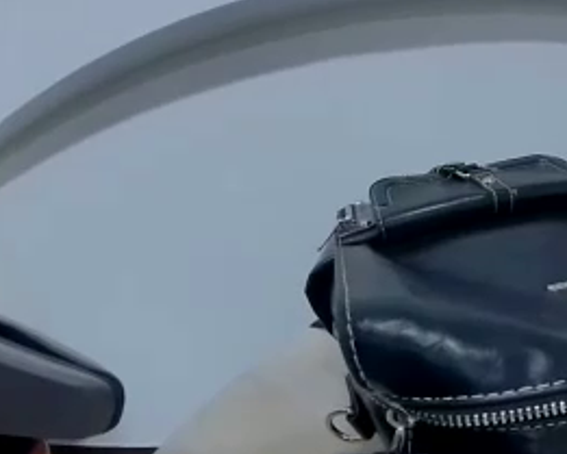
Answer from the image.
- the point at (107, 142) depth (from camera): 112 centimetres.
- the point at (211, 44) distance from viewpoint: 101 centimetres.
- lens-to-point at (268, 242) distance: 101 centimetres.
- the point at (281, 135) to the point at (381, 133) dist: 28 centimetres.
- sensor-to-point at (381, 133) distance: 91 centimetres.
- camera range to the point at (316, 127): 95 centimetres.
